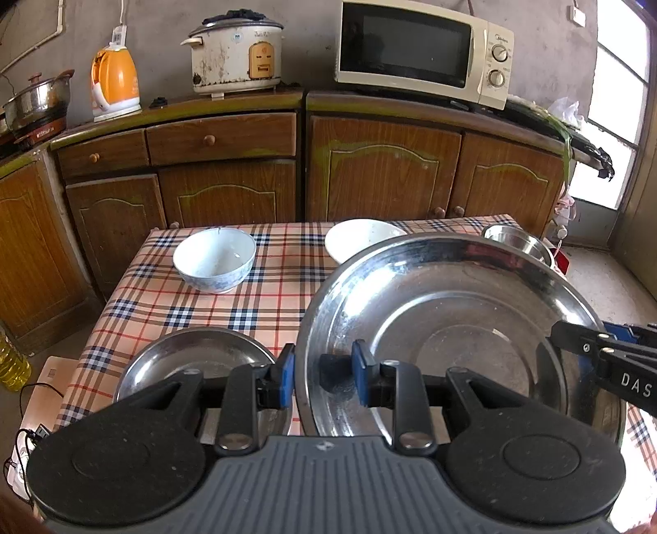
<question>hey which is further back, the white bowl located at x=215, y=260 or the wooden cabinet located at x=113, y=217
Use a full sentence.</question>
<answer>Between the white bowl located at x=215, y=260 and the wooden cabinet located at x=113, y=217, the greater distance from the camera belongs to the wooden cabinet.</answer>
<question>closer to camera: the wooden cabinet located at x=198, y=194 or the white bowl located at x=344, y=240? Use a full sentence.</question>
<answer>Of the wooden cabinet located at x=198, y=194 and the white bowl located at x=344, y=240, the lower depth value goes to the white bowl.</answer>
